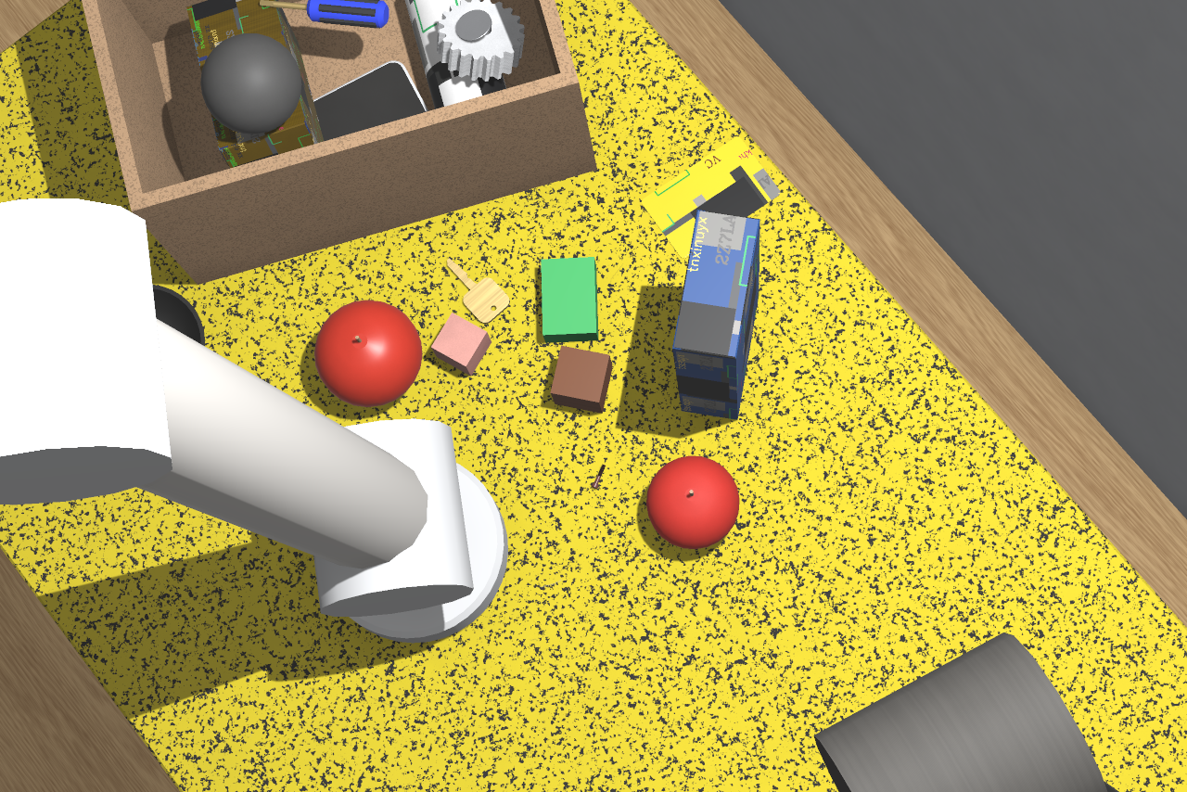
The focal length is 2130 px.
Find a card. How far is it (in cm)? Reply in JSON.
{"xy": [710, 190], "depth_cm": 152.8}
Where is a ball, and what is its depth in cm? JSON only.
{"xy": [250, 83], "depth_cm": 139.4}
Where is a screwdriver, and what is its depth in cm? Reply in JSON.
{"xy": [341, 11], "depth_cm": 147.5}
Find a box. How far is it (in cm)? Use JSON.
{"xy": [717, 313], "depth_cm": 132.5}
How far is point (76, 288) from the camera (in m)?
0.87
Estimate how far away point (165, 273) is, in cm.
154.4
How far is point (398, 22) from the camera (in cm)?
157.2
